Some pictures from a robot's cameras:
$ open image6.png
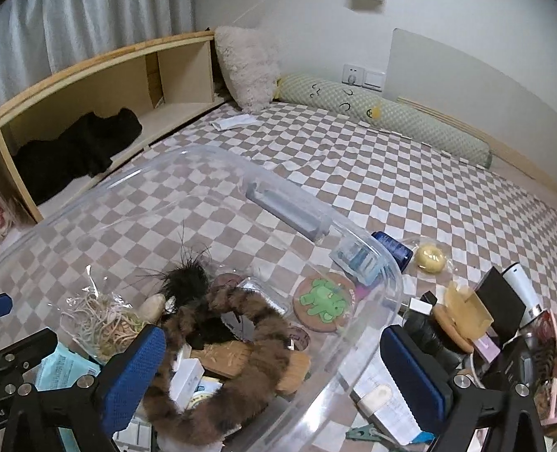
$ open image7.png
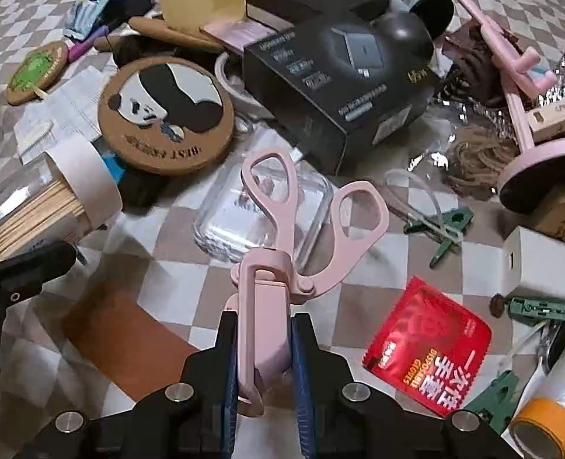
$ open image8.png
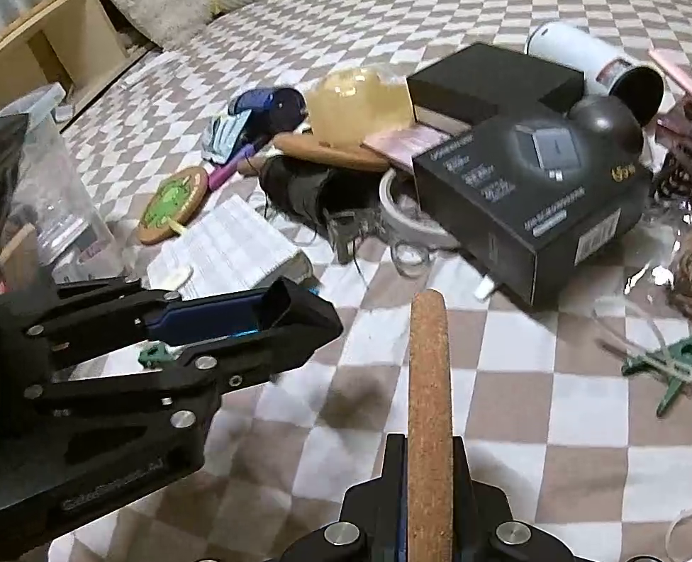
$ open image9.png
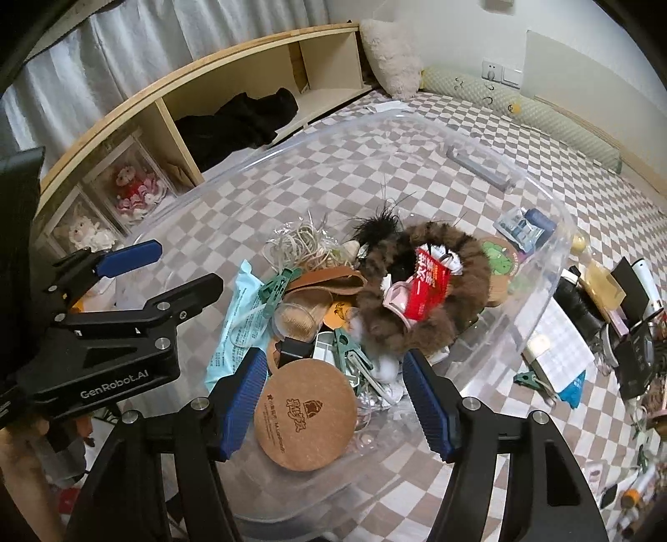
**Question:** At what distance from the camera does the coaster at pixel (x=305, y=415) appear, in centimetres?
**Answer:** 18.5 cm

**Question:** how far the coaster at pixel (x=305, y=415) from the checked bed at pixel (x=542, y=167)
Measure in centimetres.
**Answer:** 79.2 cm

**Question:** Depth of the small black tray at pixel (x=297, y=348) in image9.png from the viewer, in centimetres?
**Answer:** 23.0 cm

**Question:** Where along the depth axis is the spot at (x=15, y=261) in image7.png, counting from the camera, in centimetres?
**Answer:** 12.0 cm

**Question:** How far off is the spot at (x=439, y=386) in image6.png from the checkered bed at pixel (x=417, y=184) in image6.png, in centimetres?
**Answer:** 64.8 cm

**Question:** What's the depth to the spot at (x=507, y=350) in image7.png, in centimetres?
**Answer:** 18.2 cm

